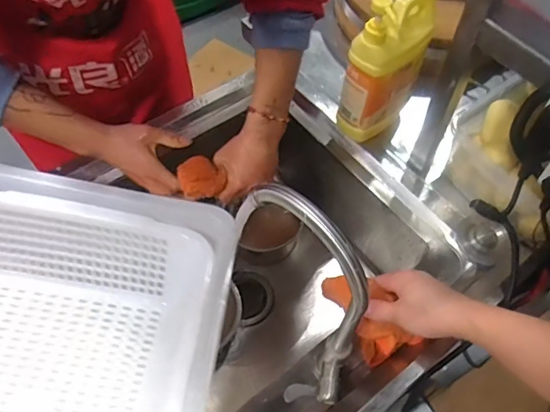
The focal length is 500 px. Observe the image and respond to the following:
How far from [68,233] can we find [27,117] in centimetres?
17.0

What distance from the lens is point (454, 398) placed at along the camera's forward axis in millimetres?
1359

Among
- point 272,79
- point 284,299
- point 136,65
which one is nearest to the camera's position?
point 272,79

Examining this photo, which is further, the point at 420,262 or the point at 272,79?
the point at 420,262

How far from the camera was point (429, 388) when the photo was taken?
139.3cm

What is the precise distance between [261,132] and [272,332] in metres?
0.405

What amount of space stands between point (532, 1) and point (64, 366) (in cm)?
71.9

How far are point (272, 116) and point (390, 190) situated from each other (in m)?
0.235

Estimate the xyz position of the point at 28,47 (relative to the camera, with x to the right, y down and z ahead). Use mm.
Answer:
(-364, -234, 790)

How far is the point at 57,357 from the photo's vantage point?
2.105 ft

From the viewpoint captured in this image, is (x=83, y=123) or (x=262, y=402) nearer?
(x=262, y=402)

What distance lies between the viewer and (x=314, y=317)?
3.079ft

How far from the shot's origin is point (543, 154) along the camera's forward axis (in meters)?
0.526

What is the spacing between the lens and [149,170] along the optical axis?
0.737 meters

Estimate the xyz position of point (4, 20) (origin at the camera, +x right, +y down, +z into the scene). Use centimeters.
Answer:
(-38.0, -26.1, 75.7)

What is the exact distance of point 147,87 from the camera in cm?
95.7

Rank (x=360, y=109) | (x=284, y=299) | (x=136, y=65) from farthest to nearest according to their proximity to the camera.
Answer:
(x=284, y=299) > (x=136, y=65) > (x=360, y=109)

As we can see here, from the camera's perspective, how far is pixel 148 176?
73.9cm

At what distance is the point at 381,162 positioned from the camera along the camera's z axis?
0.846 metres

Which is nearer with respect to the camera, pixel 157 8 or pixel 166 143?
pixel 166 143

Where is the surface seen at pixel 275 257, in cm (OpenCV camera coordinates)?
(0.3, 10.2, 98.2)

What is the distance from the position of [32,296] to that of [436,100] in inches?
24.42

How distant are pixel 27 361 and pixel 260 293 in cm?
43.9
